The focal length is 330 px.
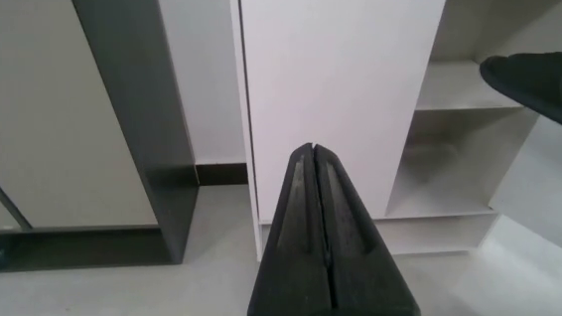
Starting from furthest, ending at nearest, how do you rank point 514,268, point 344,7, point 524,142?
point 514,268 > point 524,142 > point 344,7

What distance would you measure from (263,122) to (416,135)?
1.383 feet

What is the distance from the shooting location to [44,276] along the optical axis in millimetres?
599

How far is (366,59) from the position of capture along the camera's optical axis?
1.205 feet

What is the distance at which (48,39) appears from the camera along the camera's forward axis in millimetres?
349

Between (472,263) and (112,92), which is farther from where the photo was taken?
(472,263)

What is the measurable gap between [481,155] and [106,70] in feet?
2.004

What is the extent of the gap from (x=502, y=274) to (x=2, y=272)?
37.07 inches

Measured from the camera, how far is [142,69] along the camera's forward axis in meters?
0.482

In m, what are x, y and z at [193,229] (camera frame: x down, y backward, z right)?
(0.151, -0.686, -0.186)

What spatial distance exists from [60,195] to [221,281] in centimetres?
30.0

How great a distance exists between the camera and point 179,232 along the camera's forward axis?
61.0 centimetres

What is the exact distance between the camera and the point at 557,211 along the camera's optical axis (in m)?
0.466

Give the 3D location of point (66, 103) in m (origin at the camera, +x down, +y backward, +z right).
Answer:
(-0.065, -0.395, -0.259)

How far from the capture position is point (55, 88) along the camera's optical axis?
1.256 feet

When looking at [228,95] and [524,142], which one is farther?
[228,95]

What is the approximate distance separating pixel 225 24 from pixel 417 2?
13.84 inches

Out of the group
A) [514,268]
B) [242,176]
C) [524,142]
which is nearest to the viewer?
[524,142]

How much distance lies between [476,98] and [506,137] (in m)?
0.095

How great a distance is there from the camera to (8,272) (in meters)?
0.606

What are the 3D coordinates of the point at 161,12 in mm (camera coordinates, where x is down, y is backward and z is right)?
(-248, -562, -204)

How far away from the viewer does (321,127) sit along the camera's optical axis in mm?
422
